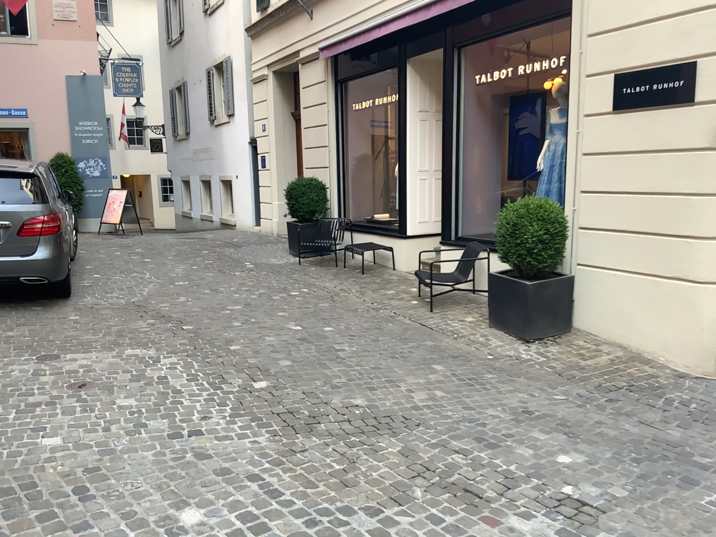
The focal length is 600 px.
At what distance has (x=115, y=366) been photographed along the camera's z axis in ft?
15.1

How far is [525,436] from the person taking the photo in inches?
150

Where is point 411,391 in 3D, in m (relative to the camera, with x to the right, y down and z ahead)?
(0.45, 0.93, 4.51)

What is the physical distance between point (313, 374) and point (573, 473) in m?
2.10

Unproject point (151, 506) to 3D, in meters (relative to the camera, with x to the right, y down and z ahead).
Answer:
(-0.90, 1.06, 2.68)

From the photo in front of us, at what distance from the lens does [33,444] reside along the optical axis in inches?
126

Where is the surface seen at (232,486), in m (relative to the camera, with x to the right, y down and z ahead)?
(-0.58, 1.06, 2.89)

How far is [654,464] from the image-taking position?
3527 millimetres

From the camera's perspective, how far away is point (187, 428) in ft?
11.7

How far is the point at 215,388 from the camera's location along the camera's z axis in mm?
4266

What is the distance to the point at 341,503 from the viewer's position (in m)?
2.80

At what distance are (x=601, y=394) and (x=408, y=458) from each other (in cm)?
224

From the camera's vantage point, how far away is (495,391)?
15.3 feet

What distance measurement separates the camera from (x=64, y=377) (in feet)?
14.1
